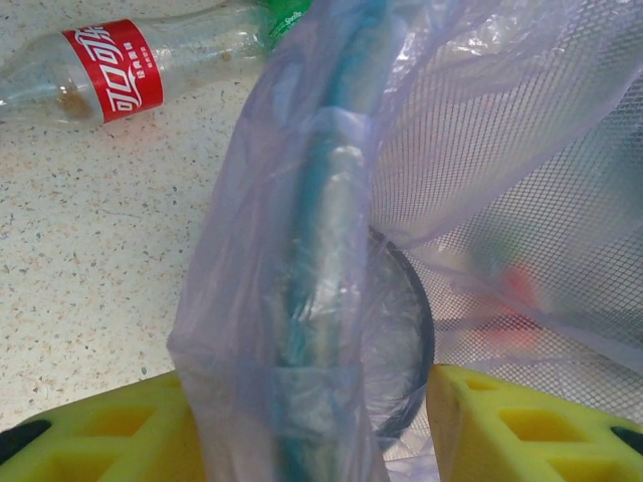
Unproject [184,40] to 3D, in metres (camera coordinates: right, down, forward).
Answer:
(-0.104, -0.152, 0.294)

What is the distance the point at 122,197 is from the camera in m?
0.299

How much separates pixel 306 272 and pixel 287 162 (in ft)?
0.065

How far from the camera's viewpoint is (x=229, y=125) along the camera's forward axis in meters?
0.350

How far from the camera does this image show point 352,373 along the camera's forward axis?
6.2cm

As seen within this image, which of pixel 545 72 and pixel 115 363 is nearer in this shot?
pixel 545 72

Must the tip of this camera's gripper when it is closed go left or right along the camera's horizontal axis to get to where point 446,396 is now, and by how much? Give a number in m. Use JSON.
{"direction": "right", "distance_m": 0.024}

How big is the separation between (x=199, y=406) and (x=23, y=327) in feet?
0.835

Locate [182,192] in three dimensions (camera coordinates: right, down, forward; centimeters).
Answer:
(-11.4, -3.9, 31.9)

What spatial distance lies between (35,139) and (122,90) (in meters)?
0.078

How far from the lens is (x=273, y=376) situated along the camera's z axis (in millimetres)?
61

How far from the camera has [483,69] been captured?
164 millimetres

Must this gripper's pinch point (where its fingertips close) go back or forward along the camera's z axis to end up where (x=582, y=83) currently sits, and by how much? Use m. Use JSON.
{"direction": "forward", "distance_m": 0.082}

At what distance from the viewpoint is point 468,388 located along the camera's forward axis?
75 millimetres

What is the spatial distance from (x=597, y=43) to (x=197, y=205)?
275 millimetres

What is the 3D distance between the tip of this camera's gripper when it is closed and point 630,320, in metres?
0.217

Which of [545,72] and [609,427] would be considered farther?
[545,72]

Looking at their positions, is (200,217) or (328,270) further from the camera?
(200,217)

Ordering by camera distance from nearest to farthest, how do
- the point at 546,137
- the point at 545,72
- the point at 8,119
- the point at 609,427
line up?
the point at 609,427
the point at 545,72
the point at 546,137
the point at 8,119

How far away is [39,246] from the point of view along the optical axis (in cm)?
26.9

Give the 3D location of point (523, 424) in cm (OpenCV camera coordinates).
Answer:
(3.6, 3.3, 7.0)

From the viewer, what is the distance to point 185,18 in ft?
0.987

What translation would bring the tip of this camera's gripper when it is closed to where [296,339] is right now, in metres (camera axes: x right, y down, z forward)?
(-0.005, -0.019, -0.032)

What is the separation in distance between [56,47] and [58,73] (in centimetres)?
1.6

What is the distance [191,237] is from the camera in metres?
0.315

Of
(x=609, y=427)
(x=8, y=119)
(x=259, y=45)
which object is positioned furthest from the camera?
(x=259, y=45)

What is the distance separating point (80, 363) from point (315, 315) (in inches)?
10.67
